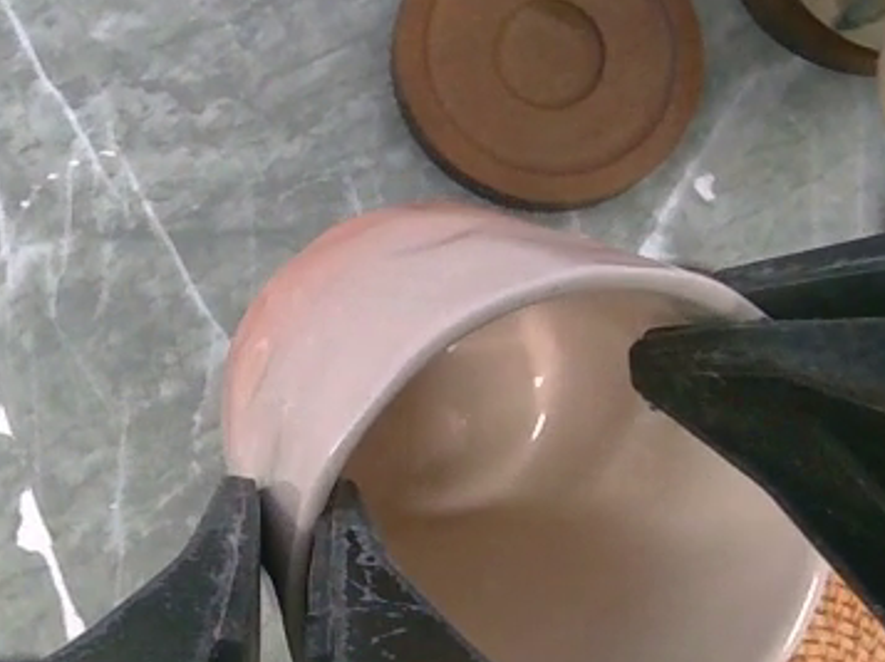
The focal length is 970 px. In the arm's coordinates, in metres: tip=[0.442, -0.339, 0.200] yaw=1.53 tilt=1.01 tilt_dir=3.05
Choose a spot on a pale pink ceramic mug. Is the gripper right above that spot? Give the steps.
Pale pink ceramic mug: pixel (373, 338)
Spot straight below the gripper: (314, 514)
Offset right in the picture: about 0.001 m
Offset up in the picture: about 0.023 m
Picture right, in the arm's axes = (cos(yaw), sin(yaw)) = (cos(1.53), sin(1.53)) = (0.041, 0.999)
Picture up, in the arm's axes = (-sin(yaw), cos(yaw)) = (-0.999, 0.041)
Move = offset right * picture right + offset up * picture up = 0.001 * (0.041, 0.999) + 0.023 * (-0.999, 0.041) = (-0.023, 0.002) m
Target = tip + move = (0.442, -0.339) + (-0.023, 0.002) = (0.419, -0.337) m
Length of the move = sqrt((-0.023)^2 + 0.002^2) = 0.023 m
Lined up (within 0.02 m)? 0.023 >= 0.02, so no
